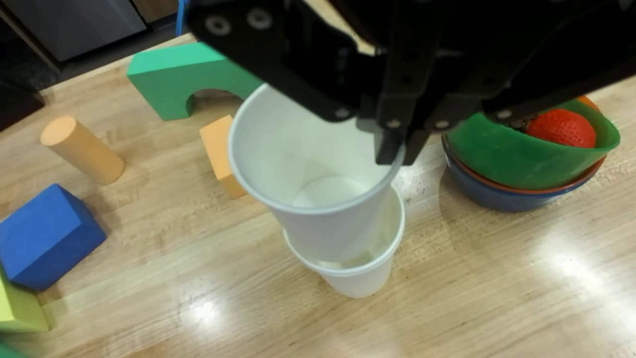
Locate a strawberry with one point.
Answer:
(564, 129)

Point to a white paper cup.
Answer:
(318, 224)

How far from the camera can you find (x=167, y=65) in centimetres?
41.3

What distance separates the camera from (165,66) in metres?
0.412

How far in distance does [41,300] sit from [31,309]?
0.023 metres

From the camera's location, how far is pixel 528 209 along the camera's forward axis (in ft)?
1.048

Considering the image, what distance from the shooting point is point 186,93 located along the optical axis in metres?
0.443

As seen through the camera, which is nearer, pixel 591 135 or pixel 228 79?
pixel 591 135

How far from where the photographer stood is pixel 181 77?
42.3 centimetres

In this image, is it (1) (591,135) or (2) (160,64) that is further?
(2) (160,64)

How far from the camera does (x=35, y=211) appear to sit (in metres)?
0.381

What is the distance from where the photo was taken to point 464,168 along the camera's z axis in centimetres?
31.6

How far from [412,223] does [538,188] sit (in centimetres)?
10.8

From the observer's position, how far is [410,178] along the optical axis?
0.377m

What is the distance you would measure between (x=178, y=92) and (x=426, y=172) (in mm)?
305

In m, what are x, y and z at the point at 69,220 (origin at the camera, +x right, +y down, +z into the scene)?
(-0.253, 0.040, 0.369)

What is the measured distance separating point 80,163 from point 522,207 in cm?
45.3

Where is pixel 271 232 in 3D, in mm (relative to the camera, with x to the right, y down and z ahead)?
(-49, 53, 367)
